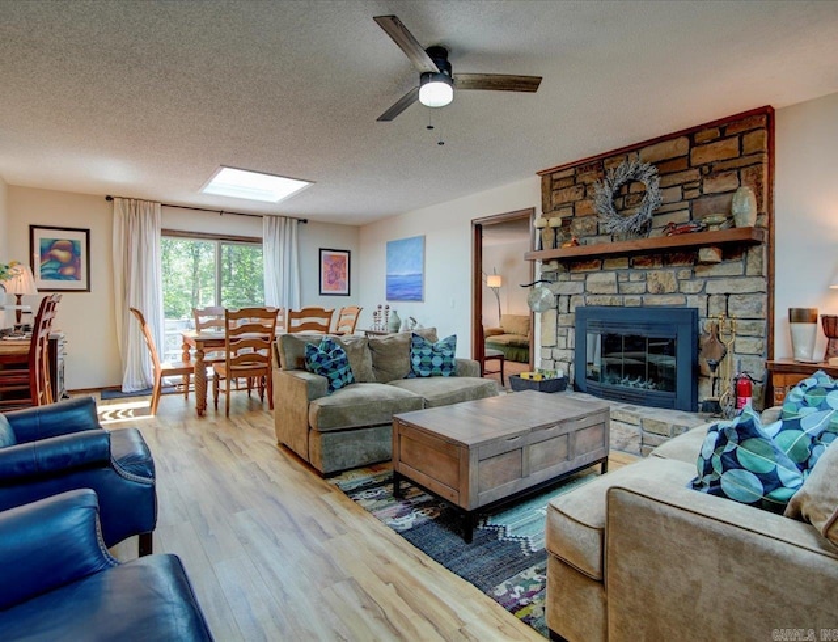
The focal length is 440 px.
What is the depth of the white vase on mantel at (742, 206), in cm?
304.9
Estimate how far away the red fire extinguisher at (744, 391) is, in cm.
305.1
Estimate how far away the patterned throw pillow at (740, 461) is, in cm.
117.5
